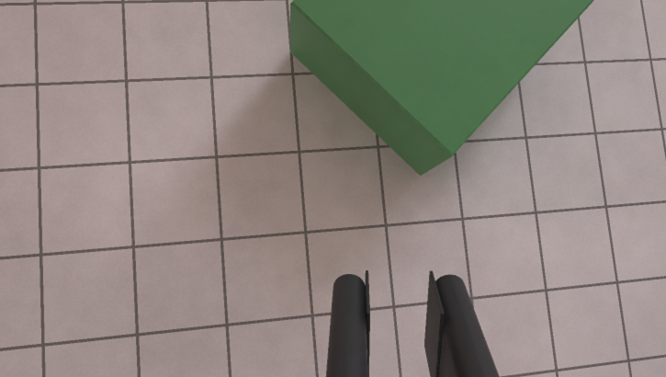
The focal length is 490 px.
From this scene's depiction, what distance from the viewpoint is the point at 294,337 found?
0.631 ft

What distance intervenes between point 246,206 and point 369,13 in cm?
8.7

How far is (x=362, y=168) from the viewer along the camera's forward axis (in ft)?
0.669

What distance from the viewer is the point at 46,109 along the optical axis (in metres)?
0.196

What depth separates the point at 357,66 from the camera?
16.7 centimetres

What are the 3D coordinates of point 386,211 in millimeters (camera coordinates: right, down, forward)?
(22, 9, 202)

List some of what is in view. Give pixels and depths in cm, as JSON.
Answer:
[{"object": "box", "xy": [429, 50], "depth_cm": 16.9}]

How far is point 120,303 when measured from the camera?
18.8 centimetres

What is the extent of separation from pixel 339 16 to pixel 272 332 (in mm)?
121

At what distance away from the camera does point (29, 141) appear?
0.635 ft

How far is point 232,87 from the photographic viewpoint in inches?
8.02

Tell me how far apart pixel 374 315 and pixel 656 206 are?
0.451 feet

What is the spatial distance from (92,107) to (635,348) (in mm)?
248

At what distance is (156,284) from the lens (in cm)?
19.0

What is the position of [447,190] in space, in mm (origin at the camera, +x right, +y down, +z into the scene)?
(49, 1, 206)
